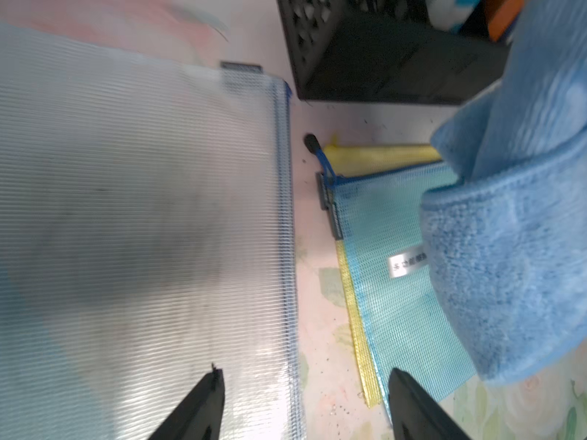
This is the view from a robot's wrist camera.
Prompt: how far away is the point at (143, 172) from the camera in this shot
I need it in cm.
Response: Somewhere near 19.0 cm.

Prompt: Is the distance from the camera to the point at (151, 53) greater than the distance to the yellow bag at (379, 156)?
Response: nope

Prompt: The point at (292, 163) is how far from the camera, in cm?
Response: 23.2 cm, roughly.

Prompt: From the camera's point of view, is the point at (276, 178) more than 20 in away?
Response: nope

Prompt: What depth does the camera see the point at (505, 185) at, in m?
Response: Approximately 0.092 m.

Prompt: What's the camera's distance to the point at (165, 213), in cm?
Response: Estimated at 18.9 cm.

